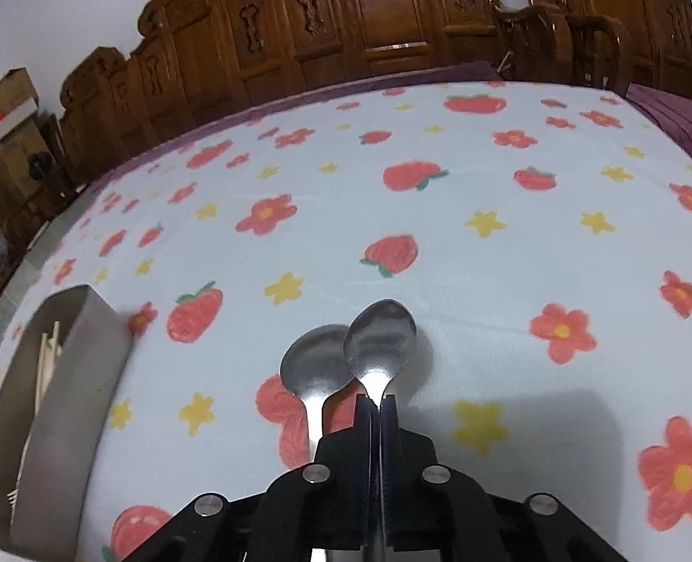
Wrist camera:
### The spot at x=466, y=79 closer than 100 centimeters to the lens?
yep

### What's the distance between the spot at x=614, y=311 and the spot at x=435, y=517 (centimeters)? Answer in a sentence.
Measured in 3D, the distance from the spot at x=614, y=311 to the spot at x=435, y=517 is 15.1 centimeters.

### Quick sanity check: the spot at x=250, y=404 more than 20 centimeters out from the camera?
nope

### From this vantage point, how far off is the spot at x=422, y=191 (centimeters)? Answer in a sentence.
The estimated depth of the spot at x=422, y=191 from the camera is 25.1 centimeters.

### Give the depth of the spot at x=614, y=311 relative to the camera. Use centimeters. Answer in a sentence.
The depth at the spot at x=614, y=311 is 14.1 centimeters.

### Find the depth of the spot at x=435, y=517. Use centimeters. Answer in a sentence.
In camera coordinates, the spot at x=435, y=517 has a depth of 6.2 centimeters.

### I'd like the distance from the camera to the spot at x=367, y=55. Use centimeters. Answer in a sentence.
The camera sees the spot at x=367, y=55 at a depth of 93.6 centimeters.

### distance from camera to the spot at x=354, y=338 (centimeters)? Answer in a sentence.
From the viewpoint of this photo, the spot at x=354, y=338 is 14.1 centimeters away.

